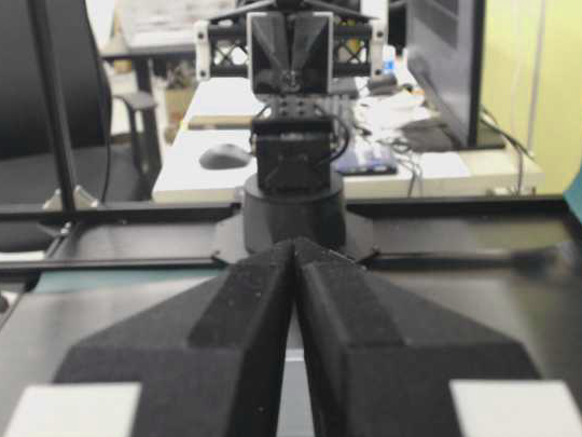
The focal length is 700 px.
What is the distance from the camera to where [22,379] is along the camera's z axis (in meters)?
0.63

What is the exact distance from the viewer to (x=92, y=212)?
89.3 centimetres

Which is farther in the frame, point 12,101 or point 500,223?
point 12,101

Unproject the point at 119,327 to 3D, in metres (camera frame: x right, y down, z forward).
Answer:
(-0.023, 0.015, 0.094)

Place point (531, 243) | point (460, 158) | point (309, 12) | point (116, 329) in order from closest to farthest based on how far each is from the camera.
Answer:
point (116, 329), point (309, 12), point (531, 243), point (460, 158)

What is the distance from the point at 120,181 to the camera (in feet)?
5.35

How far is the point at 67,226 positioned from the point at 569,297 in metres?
0.60

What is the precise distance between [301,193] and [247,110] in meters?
0.68

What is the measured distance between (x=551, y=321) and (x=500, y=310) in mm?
49

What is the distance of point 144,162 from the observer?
172.4 centimetres

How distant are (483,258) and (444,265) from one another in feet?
0.16

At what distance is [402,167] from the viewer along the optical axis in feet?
3.91

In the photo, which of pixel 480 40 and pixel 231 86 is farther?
pixel 231 86

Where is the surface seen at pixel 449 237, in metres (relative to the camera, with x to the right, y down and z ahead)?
(0.194, 0.024, 0.859)

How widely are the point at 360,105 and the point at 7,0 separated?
83.1 cm

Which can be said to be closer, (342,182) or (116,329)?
(116,329)

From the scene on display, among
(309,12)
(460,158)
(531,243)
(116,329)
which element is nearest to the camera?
(116,329)

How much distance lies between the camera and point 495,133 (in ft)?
4.32

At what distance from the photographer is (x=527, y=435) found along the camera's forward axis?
70 mm

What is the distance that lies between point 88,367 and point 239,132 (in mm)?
1242

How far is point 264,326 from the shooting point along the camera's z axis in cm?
10.2

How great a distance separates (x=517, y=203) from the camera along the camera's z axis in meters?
0.92

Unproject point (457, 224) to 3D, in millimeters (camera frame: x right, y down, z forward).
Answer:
(210, 8, 887)
